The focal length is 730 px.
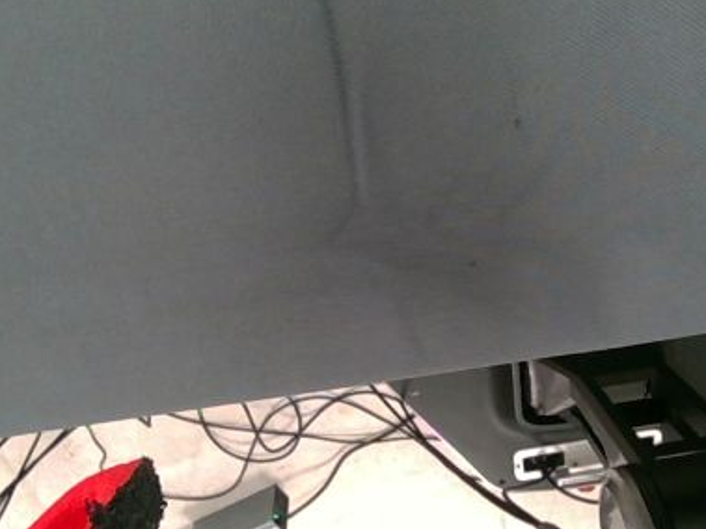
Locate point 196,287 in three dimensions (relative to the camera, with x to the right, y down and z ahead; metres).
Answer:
(-0.048, 0.008, 0.228)

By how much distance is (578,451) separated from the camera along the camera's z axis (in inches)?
38.75

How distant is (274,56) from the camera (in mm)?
198

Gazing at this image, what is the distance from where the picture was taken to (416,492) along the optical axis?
1.456 meters

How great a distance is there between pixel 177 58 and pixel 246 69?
18mm

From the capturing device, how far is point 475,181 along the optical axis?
0.215 meters

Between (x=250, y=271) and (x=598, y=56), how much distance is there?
11.8cm

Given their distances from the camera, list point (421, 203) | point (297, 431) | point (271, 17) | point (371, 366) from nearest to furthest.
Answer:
point (271, 17), point (421, 203), point (371, 366), point (297, 431)

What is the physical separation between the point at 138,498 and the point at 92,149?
0.459 feet

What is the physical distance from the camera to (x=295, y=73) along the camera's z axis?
0.200 meters

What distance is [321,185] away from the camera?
0.215 m

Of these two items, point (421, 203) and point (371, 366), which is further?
point (371, 366)

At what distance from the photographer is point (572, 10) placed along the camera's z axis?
7.65 inches

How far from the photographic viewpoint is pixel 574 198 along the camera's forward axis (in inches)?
8.59

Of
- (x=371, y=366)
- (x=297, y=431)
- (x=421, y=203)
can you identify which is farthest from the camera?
(x=297, y=431)

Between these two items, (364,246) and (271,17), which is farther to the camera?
(364,246)

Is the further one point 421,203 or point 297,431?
point 297,431

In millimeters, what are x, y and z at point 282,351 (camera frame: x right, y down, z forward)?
(-23, 29, 240)

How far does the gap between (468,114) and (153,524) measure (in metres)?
0.147

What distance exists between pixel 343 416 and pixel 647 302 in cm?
116.5

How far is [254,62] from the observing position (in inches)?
7.81

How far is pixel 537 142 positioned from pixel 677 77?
0.042 metres

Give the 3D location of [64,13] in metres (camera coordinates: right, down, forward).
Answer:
(-0.072, -0.063, 0.192)
